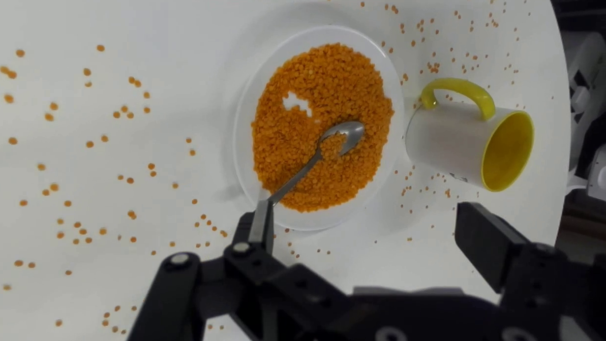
Between the surface at x=325, y=262 and the metal spoon located at x=305, y=169, the one that comes first in depth is the metal spoon located at x=305, y=169.
The camera sees the shallow white bowl located at x=321, y=222 at a depth of 33.8 centimeters.
The surface at x=189, y=262 and the surface at x=269, y=315 are 3.0 centimeters apart.
Seen from the camera, the surface at x=499, y=10 lies at a depth of 40.7 centimeters.
